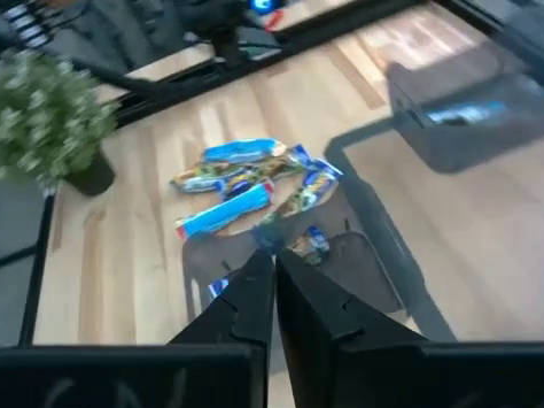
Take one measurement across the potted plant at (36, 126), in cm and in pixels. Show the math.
Actual size ≈ 15.6 cm
Edge pixels: (27, 176), (49, 56)
Apparent size = √((49 − 27)² + (176 − 56)²) = 122 px
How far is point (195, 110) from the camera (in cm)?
65.4
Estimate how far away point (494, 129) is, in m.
0.384
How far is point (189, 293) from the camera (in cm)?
35.3
